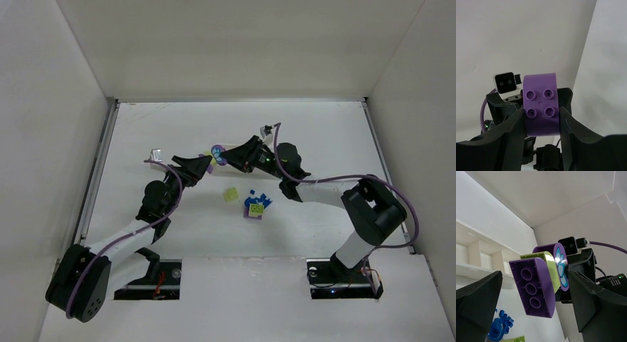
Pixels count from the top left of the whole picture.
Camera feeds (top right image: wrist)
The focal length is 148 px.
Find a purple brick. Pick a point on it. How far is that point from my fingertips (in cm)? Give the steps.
Where the fingertips would meet: at (543, 109), depth ≈ 14.9 cm
Purple brick: at (540, 97), depth ≈ 13.0 cm
Forward = object depth − fingertip depth = 13.0 − 14.9 = -1.9 cm
Right of the fingertips ≈ -0.2 cm
Down from the fingertips ≈ -1.3 cm
Distance = √(forward² + right² + down²) = √((-1.9)² + (-0.2)² + (-1.3)²) = 2.3 cm
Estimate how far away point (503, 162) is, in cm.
6.9
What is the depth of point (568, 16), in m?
0.62
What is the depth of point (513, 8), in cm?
58.1
